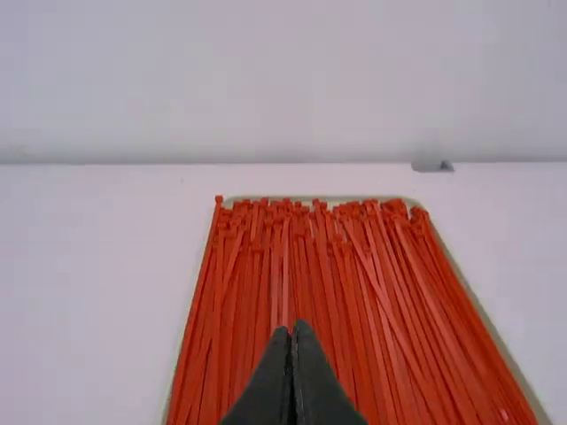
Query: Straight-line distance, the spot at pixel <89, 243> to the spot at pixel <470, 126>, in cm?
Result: Approx. 57 cm.
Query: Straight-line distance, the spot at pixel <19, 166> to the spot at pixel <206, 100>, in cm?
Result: Approx. 31 cm.
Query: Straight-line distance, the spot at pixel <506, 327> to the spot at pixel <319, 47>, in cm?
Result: Approx. 41 cm.
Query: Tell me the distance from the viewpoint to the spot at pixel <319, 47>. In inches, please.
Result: Approx. 19 in.
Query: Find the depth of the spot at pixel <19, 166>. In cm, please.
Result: Approx. 53 cm.
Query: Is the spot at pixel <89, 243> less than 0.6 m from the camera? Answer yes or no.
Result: Yes.
